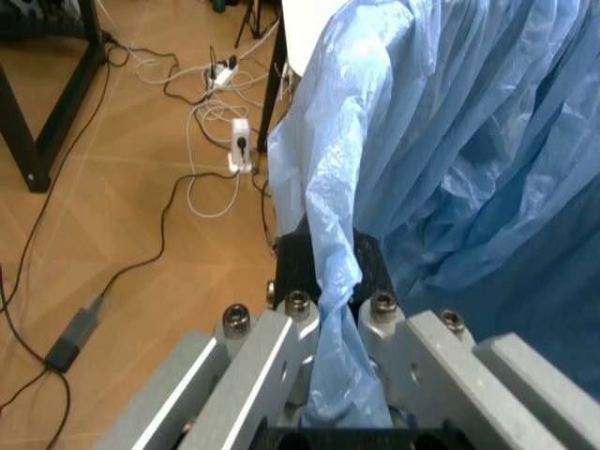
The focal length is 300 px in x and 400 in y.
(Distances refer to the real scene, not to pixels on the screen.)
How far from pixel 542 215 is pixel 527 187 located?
0.014m

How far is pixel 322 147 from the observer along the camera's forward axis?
97 mm

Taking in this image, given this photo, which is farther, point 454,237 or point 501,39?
point 454,237

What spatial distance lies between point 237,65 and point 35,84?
930 millimetres

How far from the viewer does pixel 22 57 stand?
141.7 cm

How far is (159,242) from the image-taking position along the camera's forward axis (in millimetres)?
1042

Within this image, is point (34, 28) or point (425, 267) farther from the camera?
point (34, 28)

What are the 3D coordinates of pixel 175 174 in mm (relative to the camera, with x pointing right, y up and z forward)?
(-493, 155, 1216)

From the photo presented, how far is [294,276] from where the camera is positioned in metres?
0.104

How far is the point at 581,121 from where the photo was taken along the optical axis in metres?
0.147

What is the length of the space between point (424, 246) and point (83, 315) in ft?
3.160

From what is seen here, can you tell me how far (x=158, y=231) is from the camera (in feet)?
3.493

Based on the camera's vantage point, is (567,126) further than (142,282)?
No

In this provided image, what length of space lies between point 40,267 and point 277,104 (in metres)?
1.113

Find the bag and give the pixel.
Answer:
(333,282)

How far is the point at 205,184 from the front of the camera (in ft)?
4.011

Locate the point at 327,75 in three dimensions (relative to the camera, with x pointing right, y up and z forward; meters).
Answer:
(0.010, 0.038, 0.103)

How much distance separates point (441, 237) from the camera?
19.2cm
